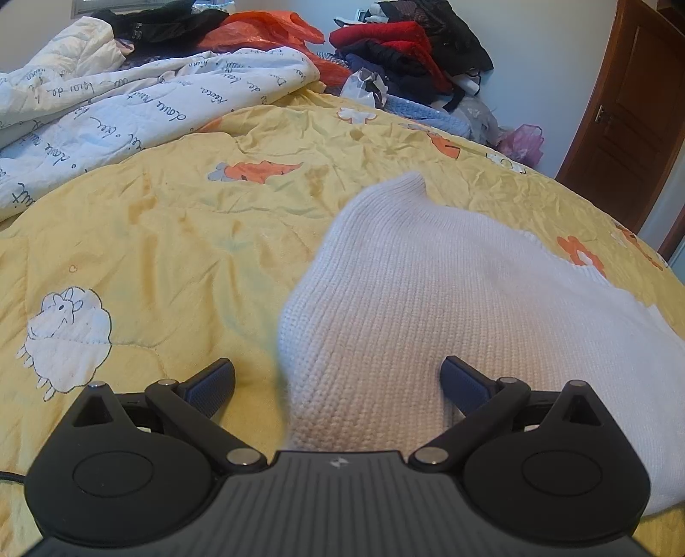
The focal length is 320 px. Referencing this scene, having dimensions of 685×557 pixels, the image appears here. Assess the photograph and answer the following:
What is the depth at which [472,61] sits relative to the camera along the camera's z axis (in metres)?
1.514

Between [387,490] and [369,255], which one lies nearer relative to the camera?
[387,490]

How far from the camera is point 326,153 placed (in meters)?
0.348

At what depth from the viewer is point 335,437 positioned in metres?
0.103

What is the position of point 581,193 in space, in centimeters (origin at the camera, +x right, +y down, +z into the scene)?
(177.5, -67.3, 178.0)

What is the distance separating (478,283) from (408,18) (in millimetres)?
1790

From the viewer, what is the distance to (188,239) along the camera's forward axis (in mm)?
199

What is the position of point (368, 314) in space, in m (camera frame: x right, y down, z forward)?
(0.014, 0.013, 0.146)

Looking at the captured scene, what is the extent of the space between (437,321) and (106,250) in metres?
0.211

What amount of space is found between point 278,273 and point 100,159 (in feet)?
0.813

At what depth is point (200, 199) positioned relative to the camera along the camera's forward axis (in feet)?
0.776

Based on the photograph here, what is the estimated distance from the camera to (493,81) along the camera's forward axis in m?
1.675

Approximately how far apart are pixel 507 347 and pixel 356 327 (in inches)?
3.36

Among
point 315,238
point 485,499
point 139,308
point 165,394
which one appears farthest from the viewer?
point 315,238

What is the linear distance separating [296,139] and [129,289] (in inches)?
11.31

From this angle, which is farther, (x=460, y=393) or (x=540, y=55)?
(x=540, y=55)

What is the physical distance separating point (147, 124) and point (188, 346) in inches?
11.45

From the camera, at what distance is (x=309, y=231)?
0.230 metres

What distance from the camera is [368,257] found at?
0.179 metres

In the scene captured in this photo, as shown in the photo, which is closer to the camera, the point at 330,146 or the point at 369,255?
the point at 369,255

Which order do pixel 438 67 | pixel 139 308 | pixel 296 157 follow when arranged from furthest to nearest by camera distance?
pixel 438 67 > pixel 296 157 > pixel 139 308

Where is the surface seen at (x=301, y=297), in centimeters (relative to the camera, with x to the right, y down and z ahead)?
(-1.7, 0.5, 14.5)

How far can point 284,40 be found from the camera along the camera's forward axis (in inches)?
26.86
